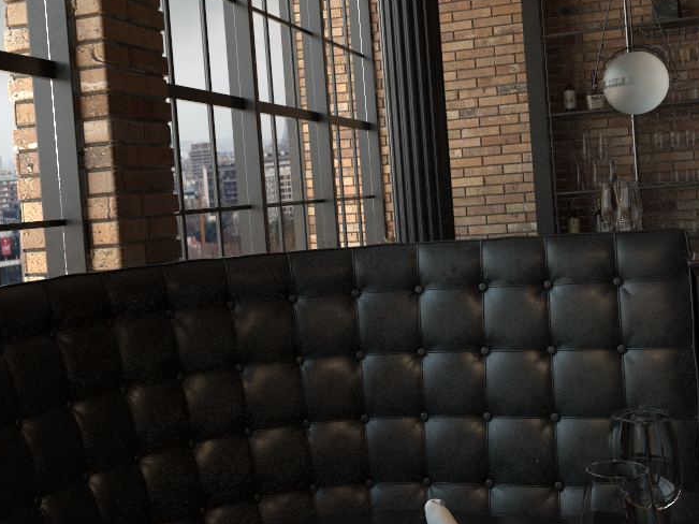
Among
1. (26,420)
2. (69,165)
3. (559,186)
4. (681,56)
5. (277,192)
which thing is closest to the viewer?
(26,420)

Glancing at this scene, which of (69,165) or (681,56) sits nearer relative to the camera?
(69,165)

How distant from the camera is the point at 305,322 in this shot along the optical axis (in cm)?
267

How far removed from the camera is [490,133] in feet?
23.0

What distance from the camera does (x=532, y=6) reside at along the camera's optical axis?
6837 mm

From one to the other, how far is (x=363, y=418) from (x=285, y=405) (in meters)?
0.22

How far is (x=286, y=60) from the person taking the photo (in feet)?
18.3

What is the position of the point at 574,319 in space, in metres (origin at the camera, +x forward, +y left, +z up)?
(2.55, -0.59, -0.15)

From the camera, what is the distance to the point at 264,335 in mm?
2634

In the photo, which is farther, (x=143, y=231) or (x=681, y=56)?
(x=681, y=56)

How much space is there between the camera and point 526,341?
101 inches

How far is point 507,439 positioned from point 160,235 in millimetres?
1614

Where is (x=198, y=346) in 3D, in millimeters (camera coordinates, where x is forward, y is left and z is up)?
(2544, 405, -225)

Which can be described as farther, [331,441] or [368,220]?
[368,220]

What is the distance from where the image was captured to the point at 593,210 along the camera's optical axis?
7.25 m

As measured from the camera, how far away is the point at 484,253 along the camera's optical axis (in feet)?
8.68

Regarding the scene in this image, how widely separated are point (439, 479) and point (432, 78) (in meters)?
1.28

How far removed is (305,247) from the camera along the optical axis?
18.8 feet

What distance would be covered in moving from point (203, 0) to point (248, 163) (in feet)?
2.88

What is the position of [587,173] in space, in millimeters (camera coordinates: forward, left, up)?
(7233, -1787, 668)

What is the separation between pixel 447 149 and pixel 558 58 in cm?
441

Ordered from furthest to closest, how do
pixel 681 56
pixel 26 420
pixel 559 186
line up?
pixel 559 186, pixel 681 56, pixel 26 420

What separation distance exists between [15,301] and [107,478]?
49 centimetres
